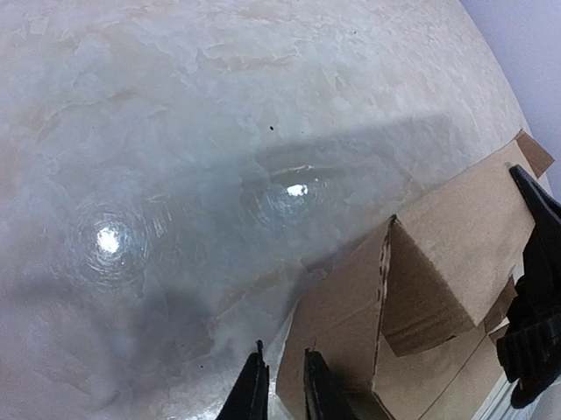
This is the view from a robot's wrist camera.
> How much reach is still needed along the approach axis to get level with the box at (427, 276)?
1.2cm
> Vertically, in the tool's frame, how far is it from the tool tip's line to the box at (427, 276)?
Up: 2.6cm
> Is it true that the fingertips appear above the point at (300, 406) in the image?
Yes
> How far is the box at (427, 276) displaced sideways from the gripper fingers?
Right: 4.8cm
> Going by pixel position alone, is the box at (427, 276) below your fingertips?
No
